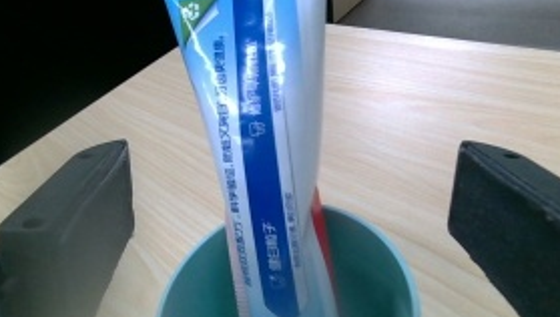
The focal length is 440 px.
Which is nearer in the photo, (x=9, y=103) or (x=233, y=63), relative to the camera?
(x=233, y=63)

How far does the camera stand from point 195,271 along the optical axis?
0.167 m

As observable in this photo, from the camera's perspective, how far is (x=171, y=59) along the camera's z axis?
54.1cm

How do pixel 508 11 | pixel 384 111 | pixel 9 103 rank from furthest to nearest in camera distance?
1. pixel 508 11
2. pixel 9 103
3. pixel 384 111

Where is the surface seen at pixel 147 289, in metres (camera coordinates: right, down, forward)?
(-0.087, 0.086, 0.284)

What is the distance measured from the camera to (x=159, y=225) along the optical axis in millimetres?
326

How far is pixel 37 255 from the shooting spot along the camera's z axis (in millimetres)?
63

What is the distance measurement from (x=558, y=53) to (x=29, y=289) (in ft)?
1.361

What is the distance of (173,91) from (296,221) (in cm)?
37.9

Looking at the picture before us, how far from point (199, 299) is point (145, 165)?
0.239m

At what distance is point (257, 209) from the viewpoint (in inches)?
5.21

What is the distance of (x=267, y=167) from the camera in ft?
0.430

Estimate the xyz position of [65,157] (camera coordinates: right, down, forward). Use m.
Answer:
(-0.218, -0.001, 0.429)

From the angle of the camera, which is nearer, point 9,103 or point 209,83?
point 209,83

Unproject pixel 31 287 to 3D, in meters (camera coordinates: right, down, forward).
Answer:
(-0.038, 0.020, 0.065)

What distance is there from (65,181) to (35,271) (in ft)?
0.059

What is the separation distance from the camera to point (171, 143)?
40.3cm

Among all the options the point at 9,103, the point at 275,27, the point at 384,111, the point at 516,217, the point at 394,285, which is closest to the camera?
the point at 516,217

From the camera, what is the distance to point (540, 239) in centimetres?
7.5

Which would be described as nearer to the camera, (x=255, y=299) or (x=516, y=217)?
(x=516, y=217)

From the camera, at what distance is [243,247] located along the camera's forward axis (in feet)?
0.444

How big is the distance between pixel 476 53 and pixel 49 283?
15.98 inches
